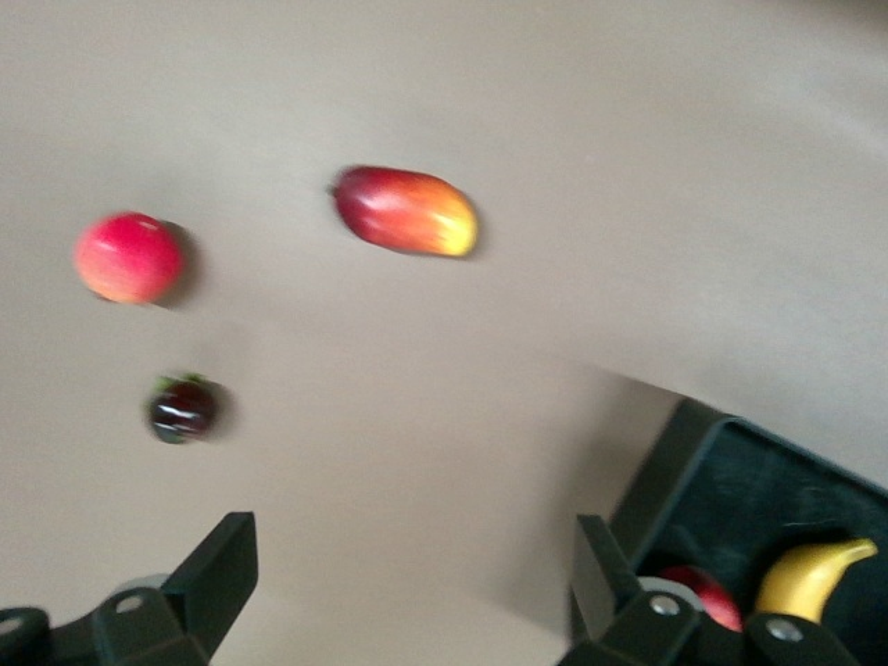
Prompt: Would the hand remain short of the banana seen at column 799, row 583 following a 40 cm forward move along its axis? Answer yes or no.
Response: No.

Prompt: Find the gripper displacement, left-right and up-down in the camera view, that aligns it with the apple seen at column 128, row 255. Measure in centimeters. No need to be exact. Positive means right and up.
Response: [-26, 11]

Prompt: Is the banana seen at column 799, row 583 on the left or right of the gripper as seen in the photo?
Response: right

Prompt: If we only count the gripper's forward direction, how far is the apple seen at column 128, row 255 from the fingertips? Measure in centimeters. No need to be exact.
Response: 29

